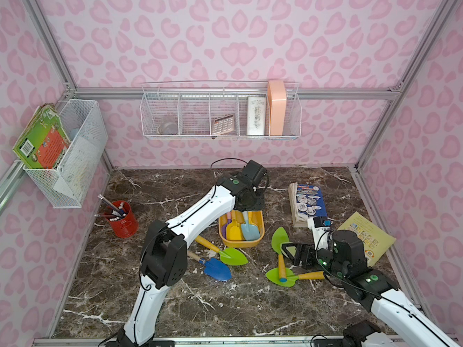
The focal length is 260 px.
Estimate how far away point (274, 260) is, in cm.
94.0
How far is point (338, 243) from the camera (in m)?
0.62
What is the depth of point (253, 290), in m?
0.87
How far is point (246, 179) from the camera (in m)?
0.72
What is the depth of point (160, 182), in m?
1.19
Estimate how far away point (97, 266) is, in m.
0.93
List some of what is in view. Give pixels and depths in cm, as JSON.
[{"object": "purple shovel pink handle", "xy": [224, 228], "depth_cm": 100.6}, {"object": "round green trowel yellow handle", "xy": [273, 274], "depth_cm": 89.4}, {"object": "green pointed trowel yellow handle", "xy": [229, 255], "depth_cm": 94.6}, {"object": "narrow green trowel yellow handle", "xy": [280, 236], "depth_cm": 98.7}, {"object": "red pen cup", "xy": [118, 213], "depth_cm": 97.0}, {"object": "blue shovel wooden handle", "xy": [215, 268], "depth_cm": 91.8}]
